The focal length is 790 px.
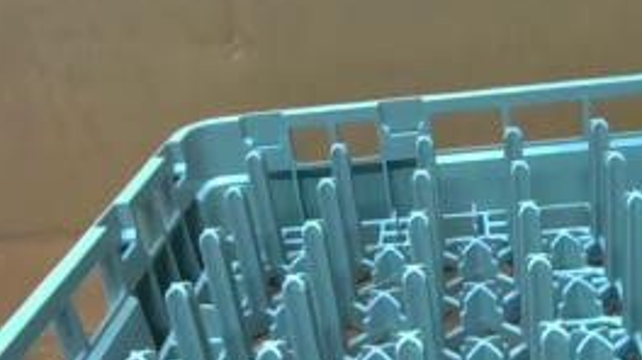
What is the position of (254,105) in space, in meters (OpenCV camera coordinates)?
(-0.049, -0.056, 0.620)

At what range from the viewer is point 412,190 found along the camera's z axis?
1.704 ft

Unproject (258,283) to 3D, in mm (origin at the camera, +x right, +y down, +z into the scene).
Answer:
(-36, 63, 478)

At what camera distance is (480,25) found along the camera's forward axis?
57.4cm

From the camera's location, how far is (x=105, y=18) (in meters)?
0.607

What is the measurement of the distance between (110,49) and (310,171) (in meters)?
0.196

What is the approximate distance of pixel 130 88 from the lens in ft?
2.054

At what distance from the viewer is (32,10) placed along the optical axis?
612 mm

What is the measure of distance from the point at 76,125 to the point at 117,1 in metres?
0.106

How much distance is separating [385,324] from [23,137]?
0.359 meters

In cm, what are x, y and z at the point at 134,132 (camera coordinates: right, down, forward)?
(-14.3, -3.6, 64.1)

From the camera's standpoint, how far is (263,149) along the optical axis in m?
0.529

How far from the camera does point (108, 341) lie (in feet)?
1.233

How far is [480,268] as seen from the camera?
1.568 feet

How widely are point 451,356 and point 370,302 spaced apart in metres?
0.068

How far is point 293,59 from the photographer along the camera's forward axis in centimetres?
60.2

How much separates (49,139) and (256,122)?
213 millimetres
